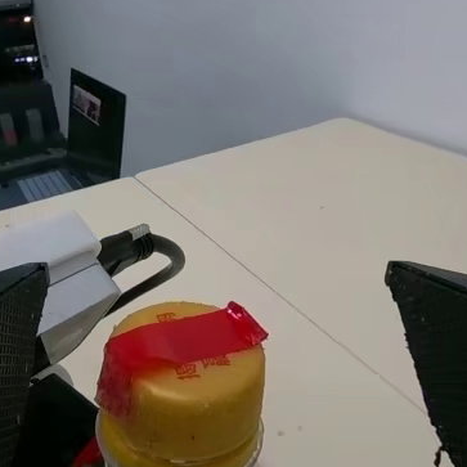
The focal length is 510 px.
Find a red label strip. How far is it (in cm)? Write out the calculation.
Position in the image: (143, 349)
Endpoints: (97, 388), (244, 310)
Size in pixels = √((244 − 97)² + (388 − 310)²) = 166 px
Physical size ≈ 3.1 cm
Depth = focal length × physical size / size in pixels = 510 × 3.1 / 166 = 9.5 cm
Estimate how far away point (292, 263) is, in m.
0.470
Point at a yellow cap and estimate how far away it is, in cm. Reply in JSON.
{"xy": [189, 436], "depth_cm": 8.2}
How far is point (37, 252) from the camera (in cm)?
12.2
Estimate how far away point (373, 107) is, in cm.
73.8
